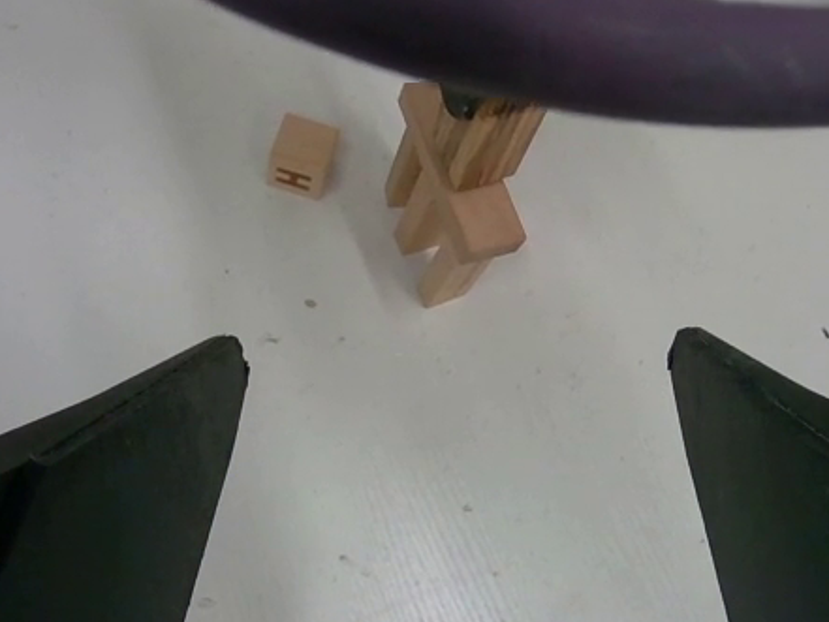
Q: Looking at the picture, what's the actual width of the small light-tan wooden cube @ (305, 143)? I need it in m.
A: It's about 0.031 metres across.
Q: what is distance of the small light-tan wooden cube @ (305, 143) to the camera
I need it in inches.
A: Looks like 15.1 inches.
